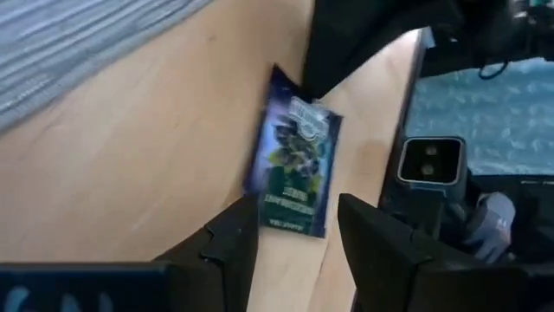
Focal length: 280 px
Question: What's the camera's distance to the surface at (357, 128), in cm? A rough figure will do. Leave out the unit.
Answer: 21

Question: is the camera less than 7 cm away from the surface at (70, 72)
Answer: no

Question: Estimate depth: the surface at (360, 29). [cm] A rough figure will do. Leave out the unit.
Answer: 14

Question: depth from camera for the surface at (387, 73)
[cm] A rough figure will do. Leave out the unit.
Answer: 25

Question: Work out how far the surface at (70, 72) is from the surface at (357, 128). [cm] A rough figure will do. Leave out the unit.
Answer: 18

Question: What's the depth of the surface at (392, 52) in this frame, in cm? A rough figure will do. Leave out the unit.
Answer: 26

